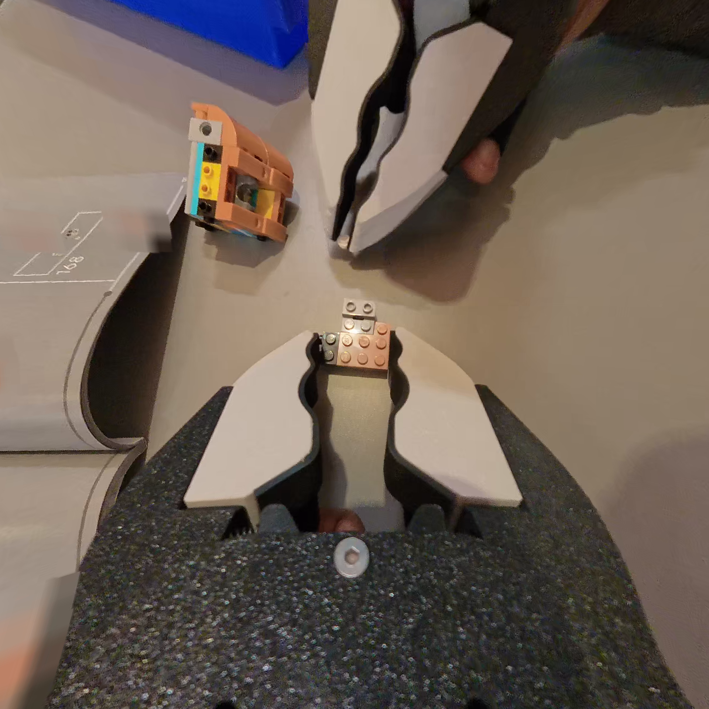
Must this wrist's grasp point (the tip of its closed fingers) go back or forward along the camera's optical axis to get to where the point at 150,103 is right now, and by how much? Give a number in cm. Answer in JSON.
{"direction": "forward", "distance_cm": 6.3}

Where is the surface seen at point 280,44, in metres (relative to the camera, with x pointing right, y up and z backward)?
(-0.048, 0.203, -0.194)

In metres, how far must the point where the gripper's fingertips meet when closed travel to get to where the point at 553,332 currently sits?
0.102

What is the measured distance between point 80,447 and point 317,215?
162 mm

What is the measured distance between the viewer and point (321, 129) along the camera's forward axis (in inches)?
5.06

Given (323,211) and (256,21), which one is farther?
(256,21)

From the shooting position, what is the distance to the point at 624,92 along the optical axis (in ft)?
0.619

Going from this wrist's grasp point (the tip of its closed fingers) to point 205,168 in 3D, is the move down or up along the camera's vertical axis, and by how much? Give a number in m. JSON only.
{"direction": "up", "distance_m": 0.077}

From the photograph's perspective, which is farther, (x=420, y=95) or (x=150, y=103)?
(x=150, y=103)

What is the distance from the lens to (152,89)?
0.211 meters

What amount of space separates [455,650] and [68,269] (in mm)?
198

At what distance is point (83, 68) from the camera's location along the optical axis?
220 millimetres

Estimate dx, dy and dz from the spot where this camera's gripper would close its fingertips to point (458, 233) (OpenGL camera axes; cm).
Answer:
(6.0, 5.9, -2.4)

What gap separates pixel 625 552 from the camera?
0.124 metres

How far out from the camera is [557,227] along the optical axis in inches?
6.54

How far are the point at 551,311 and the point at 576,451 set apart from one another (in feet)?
0.226

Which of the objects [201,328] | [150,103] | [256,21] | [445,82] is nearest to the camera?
[445,82]

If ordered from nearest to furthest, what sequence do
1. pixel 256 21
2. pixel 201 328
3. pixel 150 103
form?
pixel 201 328, pixel 256 21, pixel 150 103

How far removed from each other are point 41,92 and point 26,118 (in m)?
0.025

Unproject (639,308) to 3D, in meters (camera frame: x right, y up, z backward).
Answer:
(0.145, 0.024, -0.152)

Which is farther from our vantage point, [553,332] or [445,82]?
[553,332]

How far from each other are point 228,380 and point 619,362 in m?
0.194

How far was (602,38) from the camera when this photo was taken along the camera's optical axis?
202 mm

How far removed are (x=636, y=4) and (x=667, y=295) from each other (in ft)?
0.518

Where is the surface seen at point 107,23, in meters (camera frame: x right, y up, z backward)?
(-0.193, 0.258, -0.232)

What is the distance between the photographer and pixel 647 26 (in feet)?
0.570

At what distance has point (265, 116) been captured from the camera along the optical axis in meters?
0.199
